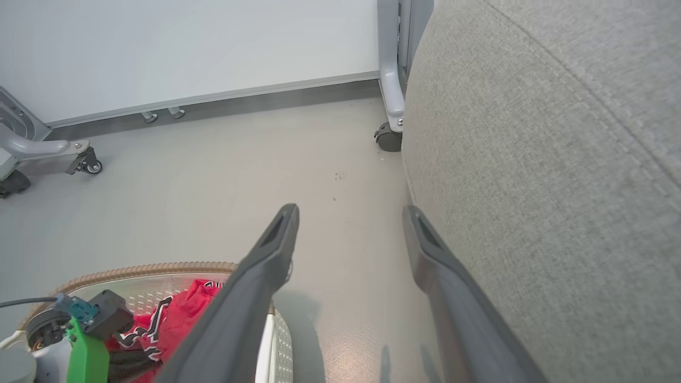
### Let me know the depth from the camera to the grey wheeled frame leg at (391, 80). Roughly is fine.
approx. 22 in

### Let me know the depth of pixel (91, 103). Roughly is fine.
approx. 26 in

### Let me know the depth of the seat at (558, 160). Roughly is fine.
approx. 5 in

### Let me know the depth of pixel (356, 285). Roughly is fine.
approx. 16 in

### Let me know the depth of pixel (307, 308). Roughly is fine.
approx. 15 in

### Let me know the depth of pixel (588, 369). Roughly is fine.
approx. 4 in

